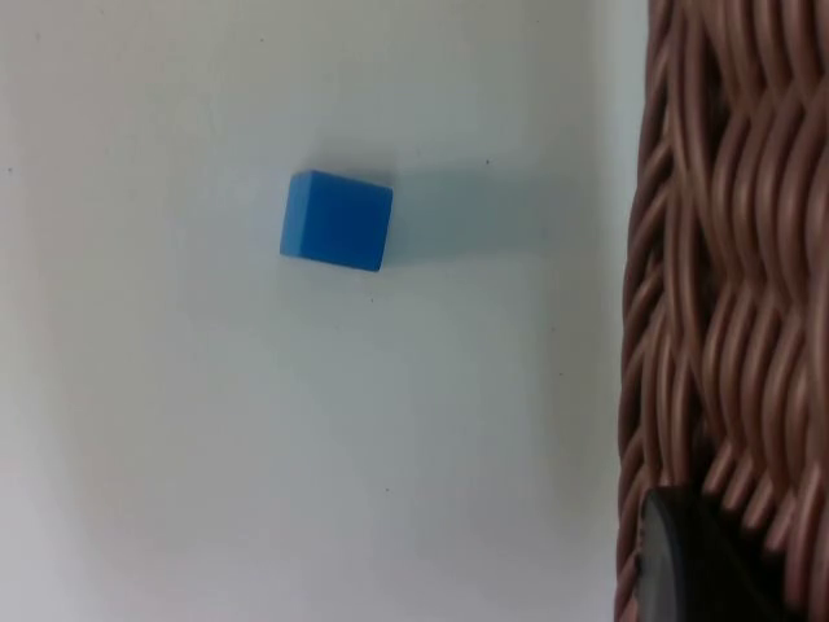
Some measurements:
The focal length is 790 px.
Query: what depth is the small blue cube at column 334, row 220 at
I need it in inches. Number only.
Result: 10.4
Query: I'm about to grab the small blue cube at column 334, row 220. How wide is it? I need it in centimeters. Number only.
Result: 3.7
